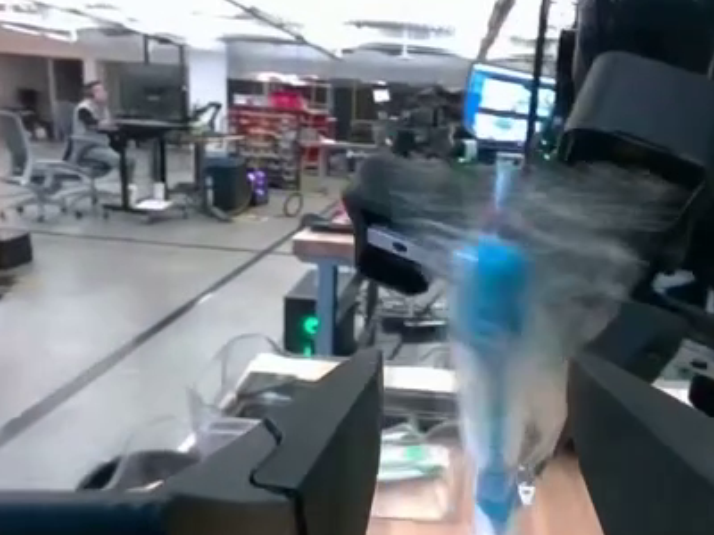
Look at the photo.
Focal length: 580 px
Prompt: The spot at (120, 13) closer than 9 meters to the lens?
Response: Yes.

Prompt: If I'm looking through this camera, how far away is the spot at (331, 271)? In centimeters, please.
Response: About 171.5 centimeters from the camera.

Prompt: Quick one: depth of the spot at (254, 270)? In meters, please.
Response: About 4.448 meters from the camera.

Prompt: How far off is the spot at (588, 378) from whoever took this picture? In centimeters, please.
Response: Close to 9.1 centimeters.

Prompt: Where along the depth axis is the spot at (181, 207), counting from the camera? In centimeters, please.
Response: Estimated at 602.1 centimeters.

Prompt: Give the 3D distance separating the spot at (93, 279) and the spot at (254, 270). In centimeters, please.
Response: Roughly 106.0 centimeters.

